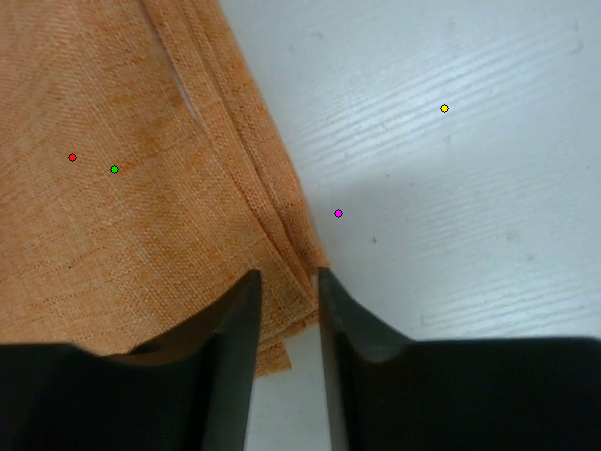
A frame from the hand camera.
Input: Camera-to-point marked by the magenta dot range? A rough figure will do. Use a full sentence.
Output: The point marked by the magenta dot is at a depth of 176 millimeters.
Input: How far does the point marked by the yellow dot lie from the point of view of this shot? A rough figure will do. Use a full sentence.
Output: The estimated depth of the point marked by the yellow dot from the camera is 162 millimeters.
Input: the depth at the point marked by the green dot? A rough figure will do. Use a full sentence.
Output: The point marked by the green dot lies at roughly 164 millimeters from the camera.
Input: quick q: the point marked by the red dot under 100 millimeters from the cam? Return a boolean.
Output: false
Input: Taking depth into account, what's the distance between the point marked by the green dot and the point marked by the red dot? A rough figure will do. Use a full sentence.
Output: The actual distance between the point marked by the green dot and the point marked by the red dot is close to 19 millimeters.
